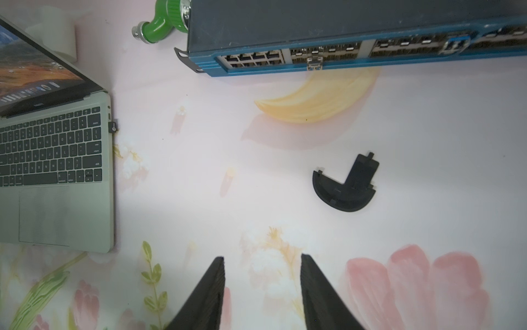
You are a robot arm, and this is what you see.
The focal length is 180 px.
The TCP, moving up or down in the tool frame to center on the laptop at x=55, y=113, needs to go 0.019m up.
Horizontally, the laptop at x=55, y=113 is offset from the gripper to the left.
Counting only the direction the gripper points, the laptop at x=55, y=113 is ahead of the jaw tips by 0.229m.
